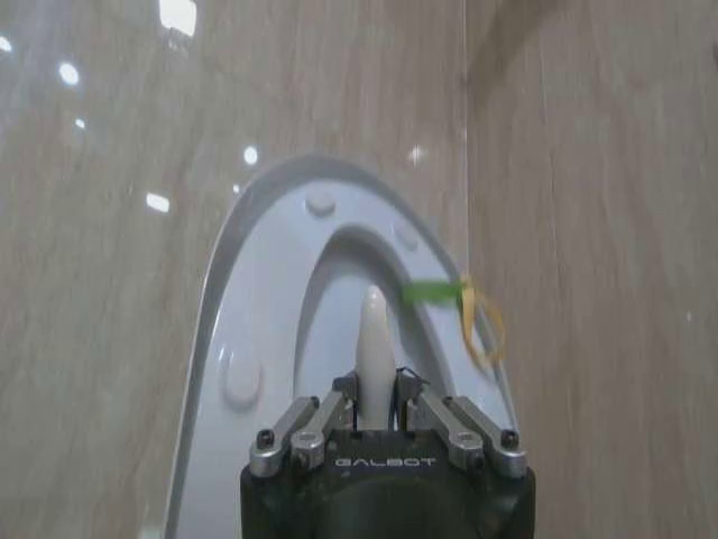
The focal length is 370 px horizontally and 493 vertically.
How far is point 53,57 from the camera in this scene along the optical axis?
0.633 m

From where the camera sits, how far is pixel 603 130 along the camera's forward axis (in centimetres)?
75.1

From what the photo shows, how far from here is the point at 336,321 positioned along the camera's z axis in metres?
0.467

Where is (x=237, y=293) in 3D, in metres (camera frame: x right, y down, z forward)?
(-0.130, 0.016, 0.374)

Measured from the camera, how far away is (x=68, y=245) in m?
0.577

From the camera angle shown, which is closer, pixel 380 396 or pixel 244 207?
pixel 380 396

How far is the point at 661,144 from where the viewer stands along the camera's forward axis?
0.645 m

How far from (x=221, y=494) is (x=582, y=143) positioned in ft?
2.794

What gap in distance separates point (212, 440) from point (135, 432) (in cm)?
37.2

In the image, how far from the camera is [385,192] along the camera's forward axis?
56.8 cm

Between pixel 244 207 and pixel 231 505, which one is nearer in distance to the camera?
pixel 231 505

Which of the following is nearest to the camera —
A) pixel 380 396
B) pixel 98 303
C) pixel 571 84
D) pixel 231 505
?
pixel 380 396

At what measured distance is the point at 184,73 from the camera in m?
0.737

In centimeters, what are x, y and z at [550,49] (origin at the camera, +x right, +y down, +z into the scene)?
(45.7, -40.8, 88.1)

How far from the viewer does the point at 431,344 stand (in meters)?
0.470

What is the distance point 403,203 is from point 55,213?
1.828ft

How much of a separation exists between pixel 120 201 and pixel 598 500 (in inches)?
36.50
